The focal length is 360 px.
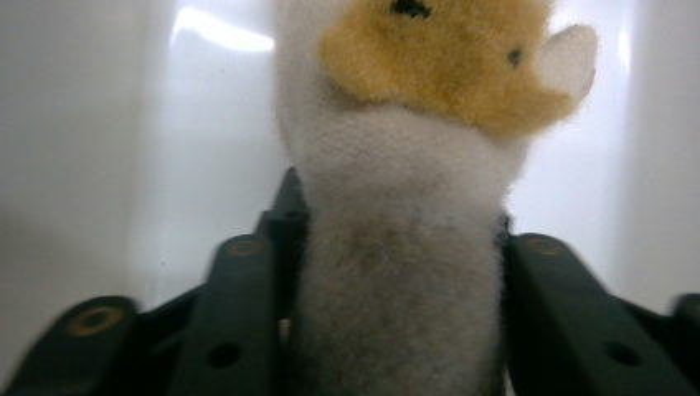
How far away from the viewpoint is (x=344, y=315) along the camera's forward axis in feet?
0.22

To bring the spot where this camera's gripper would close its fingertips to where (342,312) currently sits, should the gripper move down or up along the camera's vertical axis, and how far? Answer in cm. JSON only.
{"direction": "down", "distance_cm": 2.6}

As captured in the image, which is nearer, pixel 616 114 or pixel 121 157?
pixel 121 157

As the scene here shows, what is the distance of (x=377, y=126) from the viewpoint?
0.251 ft

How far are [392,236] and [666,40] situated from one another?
174 mm

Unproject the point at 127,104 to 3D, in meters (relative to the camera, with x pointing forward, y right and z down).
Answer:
(0.117, -0.073, -0.031)

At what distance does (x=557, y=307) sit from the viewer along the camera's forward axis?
0.06 meters

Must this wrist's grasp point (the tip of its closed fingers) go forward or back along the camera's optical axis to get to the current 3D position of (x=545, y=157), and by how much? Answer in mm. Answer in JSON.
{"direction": "forward", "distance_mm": 37}

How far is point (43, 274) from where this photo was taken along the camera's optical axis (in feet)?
0.37

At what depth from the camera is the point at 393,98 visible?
7.8cm

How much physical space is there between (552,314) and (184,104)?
12.0cm

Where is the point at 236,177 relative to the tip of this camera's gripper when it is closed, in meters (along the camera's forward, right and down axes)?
(0.017, -0.044, -0.003)

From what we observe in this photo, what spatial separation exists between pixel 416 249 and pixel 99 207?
106 millimetres

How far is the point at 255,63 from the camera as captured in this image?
12.5 cm

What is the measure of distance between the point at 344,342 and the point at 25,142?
118 mm

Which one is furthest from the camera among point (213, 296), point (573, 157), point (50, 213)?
point (573, 157)

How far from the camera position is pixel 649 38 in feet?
0.51

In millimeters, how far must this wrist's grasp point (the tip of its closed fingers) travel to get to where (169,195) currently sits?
67

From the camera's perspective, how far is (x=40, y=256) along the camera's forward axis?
0.369 feet

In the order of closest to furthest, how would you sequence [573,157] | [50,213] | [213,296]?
[213,296]
[50,213]
[573,157]

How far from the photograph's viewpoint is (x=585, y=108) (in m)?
0.15

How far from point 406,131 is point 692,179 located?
0.17 meters

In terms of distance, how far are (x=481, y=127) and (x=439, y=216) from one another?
0.03 meters

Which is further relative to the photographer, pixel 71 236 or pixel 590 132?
pixel 590 132

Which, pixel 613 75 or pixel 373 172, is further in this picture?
pixel 613 75

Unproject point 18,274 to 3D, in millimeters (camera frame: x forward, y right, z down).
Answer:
(111, -104, 24)

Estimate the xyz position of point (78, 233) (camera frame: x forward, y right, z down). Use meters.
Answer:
(0.115, -0.088, 0.011)
